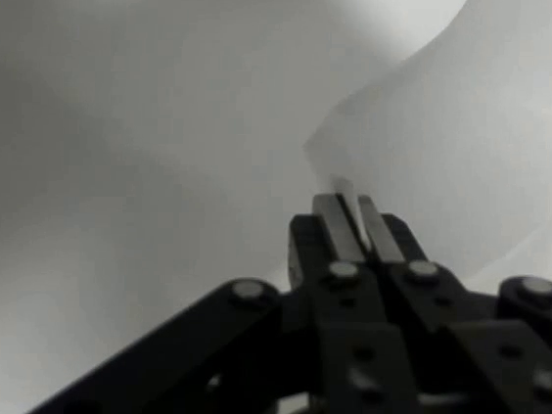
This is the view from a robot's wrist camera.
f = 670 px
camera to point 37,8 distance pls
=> 353 mm
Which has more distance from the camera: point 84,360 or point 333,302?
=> point 84,360
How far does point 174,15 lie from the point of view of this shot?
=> 388 mm
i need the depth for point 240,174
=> 380 mm
